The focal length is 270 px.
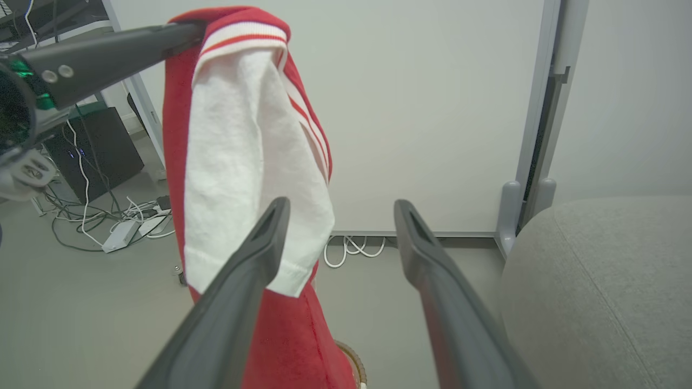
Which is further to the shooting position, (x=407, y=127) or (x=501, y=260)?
(x=501, y=260)

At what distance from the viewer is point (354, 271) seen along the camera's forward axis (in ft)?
2.579

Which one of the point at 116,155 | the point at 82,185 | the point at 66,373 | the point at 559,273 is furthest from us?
the point at 116,155

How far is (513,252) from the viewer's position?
45.5cm

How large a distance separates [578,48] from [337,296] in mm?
770

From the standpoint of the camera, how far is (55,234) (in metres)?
1.236

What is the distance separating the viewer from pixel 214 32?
12.4 centimetres

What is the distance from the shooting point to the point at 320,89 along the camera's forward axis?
0.623 meters

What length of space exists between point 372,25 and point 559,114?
44.5cm

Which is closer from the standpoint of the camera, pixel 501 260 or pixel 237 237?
pixel 237 237

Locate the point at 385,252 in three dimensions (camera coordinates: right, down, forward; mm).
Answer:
(133, 189, 838)

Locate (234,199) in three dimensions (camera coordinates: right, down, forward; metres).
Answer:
(-0.051, 0.003, 0.124)

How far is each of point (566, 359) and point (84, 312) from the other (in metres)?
1.181

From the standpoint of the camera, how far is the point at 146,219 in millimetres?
1188

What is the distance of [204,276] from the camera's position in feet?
0.423

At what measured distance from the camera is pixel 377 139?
65.8 centimetres

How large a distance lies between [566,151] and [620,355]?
0.518 meters

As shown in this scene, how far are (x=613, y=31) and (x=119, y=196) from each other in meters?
2.187

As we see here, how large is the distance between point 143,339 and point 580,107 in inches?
46.66

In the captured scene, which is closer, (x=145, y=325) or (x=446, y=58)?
(x=446, y=58)

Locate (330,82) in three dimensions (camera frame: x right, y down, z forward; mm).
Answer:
(-32, -254, 611)

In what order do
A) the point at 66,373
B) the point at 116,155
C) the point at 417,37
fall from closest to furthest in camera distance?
the point at 417,37 < the point at 66,373 < the point at 116,155

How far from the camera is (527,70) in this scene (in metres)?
0.523
